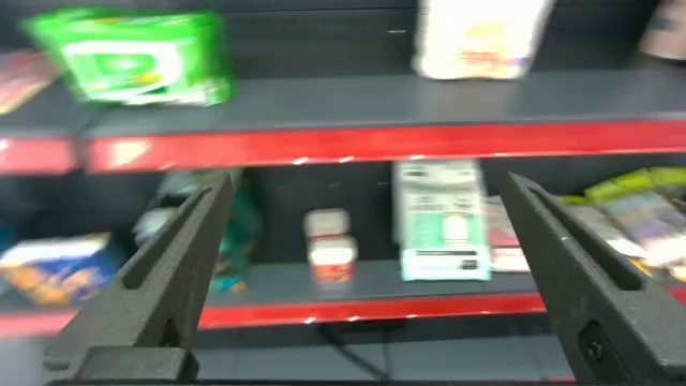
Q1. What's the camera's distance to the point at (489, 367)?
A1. around 39.8 inches

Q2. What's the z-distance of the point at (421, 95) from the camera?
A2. around 19.3 inches

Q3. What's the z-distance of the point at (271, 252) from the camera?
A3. around 32.4 inches

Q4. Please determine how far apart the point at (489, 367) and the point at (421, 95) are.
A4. around 34.2 inches

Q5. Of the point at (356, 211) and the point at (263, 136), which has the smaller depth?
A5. the point at (263, 136)

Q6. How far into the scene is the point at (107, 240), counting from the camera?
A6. around 28.3 inches

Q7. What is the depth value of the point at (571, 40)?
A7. around 25.1 inches

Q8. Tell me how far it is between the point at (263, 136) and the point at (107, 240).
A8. around 19.6 inches

